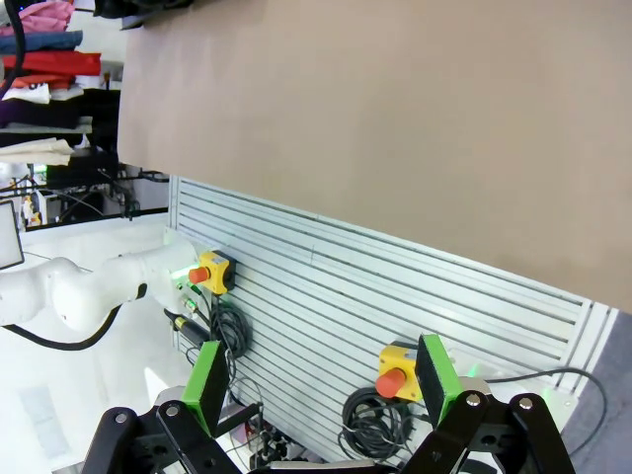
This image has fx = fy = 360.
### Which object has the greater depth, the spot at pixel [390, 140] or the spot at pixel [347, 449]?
The spot at pixel [347, 449]

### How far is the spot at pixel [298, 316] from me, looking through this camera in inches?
29.0 inches

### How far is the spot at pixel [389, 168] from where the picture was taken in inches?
16.3 inches

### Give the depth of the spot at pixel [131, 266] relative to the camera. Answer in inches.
30.6 inches

